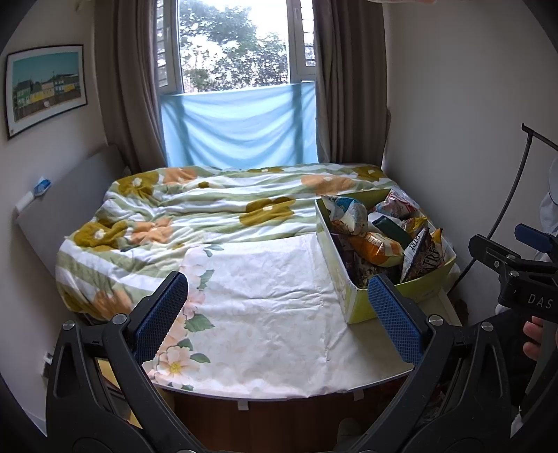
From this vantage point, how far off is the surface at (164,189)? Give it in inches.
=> 48.0 inches.
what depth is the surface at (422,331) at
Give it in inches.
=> 2.4 inches.
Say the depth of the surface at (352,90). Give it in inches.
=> 51.0 inches.
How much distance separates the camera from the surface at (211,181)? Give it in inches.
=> 50.4 inches.
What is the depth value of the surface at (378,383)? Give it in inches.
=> 10.2 inches.
